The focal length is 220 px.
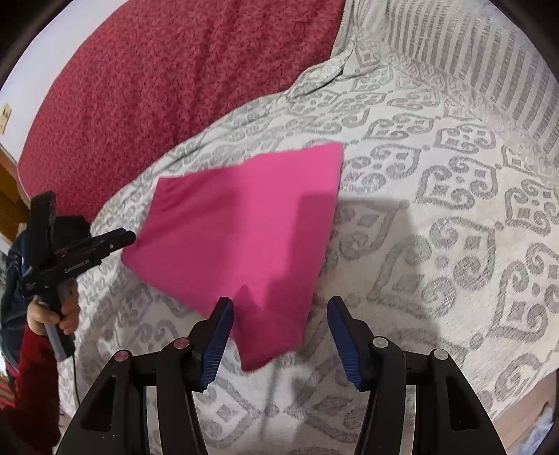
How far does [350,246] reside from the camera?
17.1 centimetres

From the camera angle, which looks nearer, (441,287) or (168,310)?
(441,287)

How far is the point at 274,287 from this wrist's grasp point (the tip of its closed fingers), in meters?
0.033

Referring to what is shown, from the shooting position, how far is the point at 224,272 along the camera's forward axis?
0.597 feet

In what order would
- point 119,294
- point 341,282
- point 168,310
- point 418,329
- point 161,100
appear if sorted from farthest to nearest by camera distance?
1. point 161,100
2. point 119,294
3. point 168,310
4. point 341,282
5. point 418,329

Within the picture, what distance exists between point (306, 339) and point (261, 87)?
484 millimetres

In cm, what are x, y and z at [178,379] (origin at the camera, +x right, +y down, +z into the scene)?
(-3.4, 4.6, 5.6)

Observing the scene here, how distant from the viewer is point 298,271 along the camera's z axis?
165 millimetres

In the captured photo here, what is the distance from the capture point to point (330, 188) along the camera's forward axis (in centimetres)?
20.3

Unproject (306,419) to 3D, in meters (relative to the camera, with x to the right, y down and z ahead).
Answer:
(0.018, 0.118, 0.108)

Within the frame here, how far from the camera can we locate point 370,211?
0.592 feet

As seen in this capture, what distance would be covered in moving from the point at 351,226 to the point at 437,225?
0.078m

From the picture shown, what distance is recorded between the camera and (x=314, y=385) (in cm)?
12.1

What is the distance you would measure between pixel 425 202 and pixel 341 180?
9.3 centimetres

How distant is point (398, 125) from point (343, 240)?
206 mm

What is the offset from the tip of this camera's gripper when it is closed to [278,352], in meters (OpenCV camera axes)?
(-0.002, 0.039, 0.008)

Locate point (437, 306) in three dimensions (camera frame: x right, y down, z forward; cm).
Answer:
(10.7, 4.3, 11.2)

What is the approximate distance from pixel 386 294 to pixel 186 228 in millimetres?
211

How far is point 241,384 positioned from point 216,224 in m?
0.154

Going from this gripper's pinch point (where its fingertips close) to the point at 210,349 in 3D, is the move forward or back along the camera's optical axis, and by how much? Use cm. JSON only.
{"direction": "back", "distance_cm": 5.1}

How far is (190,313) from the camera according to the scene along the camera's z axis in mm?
197

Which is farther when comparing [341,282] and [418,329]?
[341,282]

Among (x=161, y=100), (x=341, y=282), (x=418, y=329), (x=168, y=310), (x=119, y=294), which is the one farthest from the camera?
(x=161, y=100)

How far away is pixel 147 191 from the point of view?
42.7 cm

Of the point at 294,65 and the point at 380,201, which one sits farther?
the point at 294,65

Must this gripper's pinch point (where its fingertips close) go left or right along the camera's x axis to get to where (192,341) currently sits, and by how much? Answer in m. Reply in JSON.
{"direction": "left", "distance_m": 0.038}

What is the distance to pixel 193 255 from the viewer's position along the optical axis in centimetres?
20.4
